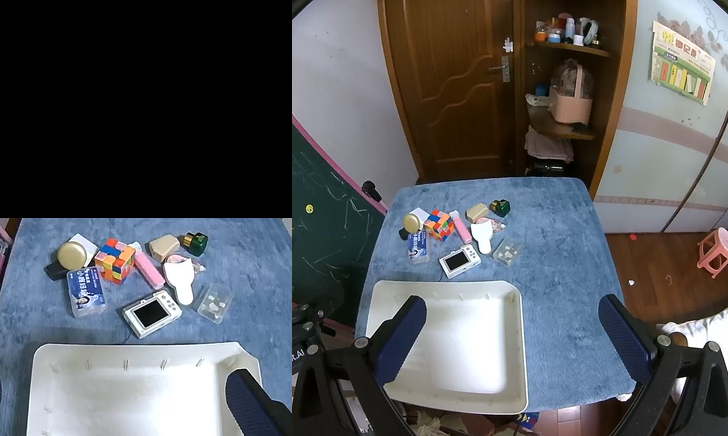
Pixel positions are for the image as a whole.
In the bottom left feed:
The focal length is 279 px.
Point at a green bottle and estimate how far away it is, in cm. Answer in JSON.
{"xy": [195, 242], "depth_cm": 52.7}
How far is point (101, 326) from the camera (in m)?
0.468
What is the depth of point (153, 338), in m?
0.454
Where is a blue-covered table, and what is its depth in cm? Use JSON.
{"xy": [269, 272], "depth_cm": 52.4}
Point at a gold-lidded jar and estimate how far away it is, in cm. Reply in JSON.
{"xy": [72, 254], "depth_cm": 48.5}
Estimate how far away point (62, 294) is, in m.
0.501
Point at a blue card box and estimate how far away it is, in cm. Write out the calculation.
Location: (86, 292)
Edge pixels: (69, 295), (102, 287)
Size in pixels = √((102 - 69)² + (295 - 287)²) = 34 px
Physical size ≈ 5.7 cm
Distance = focal length × physical size / size in pixels = 279 × 5.7 / 34 = 46.8 cm
